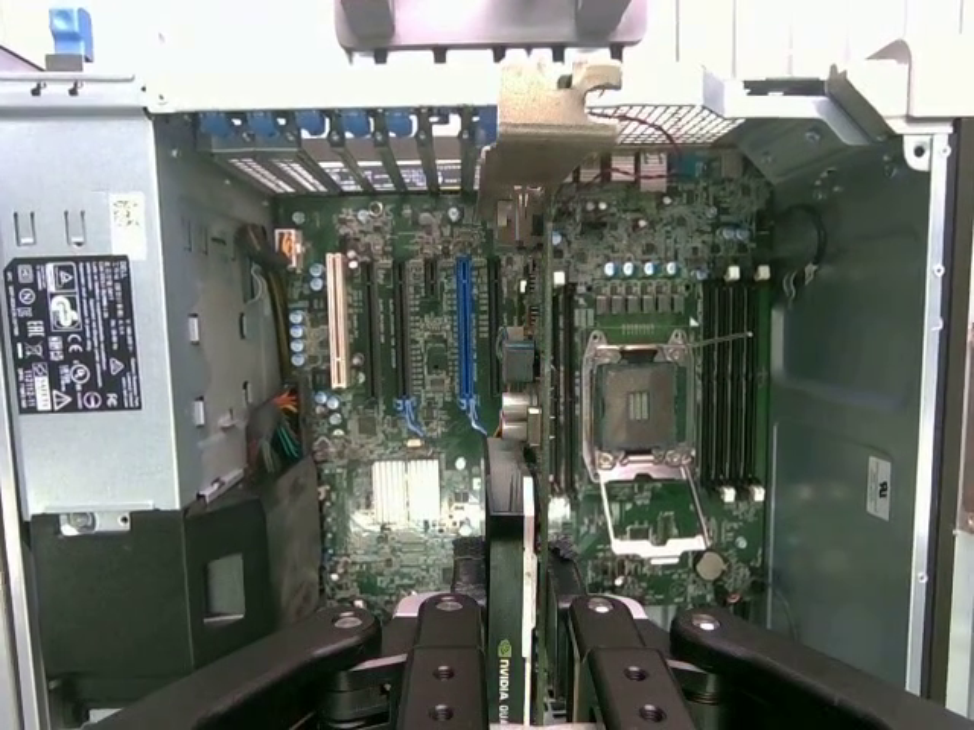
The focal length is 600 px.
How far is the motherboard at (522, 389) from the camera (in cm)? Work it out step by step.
True size ≈ 30.6 cm
Edge pixels: (310, 404), (765, 374)
Size in the image = √((765 − 310)² + (404 − 374)²) = 456 px
Depth = focal length × true size / size in the image = 600 × 30.6 / 456 = 40.3 cm
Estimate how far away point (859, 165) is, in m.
0.285
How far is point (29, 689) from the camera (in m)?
0.260
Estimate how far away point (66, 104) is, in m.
0.233
